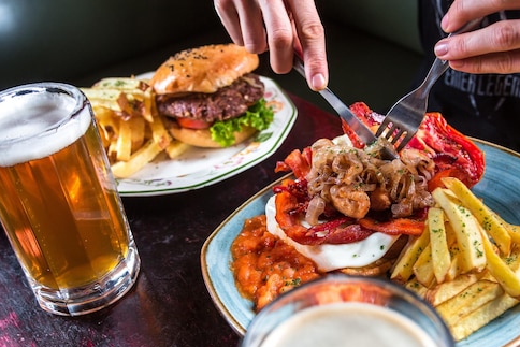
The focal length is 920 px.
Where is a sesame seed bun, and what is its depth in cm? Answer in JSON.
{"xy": [203, 69], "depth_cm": 86.4}
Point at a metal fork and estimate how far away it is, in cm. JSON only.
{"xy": [415, 103], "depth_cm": 65.1}
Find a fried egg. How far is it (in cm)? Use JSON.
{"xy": [334, 250], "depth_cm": 61.2}
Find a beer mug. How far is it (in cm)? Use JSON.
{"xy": [54, 194], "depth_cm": 59.2}
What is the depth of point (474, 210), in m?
0.592
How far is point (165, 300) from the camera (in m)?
0.636
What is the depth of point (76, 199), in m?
0.605
